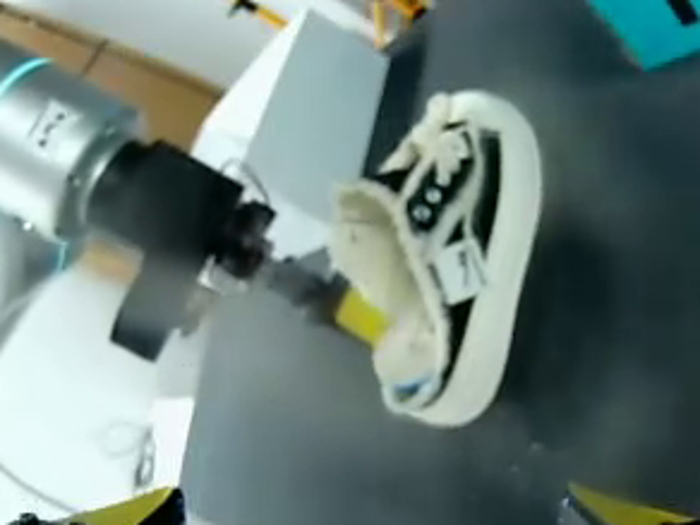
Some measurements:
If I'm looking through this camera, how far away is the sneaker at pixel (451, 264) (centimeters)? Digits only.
30.9
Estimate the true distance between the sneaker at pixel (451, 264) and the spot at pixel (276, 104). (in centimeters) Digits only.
33.5
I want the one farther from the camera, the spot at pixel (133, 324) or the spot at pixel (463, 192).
spot at pixel (463, 192)
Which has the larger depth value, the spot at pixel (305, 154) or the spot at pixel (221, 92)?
spot at pixel (221, 92)
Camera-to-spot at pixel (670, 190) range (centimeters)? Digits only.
25.8
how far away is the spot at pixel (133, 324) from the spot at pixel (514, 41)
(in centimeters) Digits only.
42.2
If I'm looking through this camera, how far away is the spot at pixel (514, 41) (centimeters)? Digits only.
45.2
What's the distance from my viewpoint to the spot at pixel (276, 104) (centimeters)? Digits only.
55.1
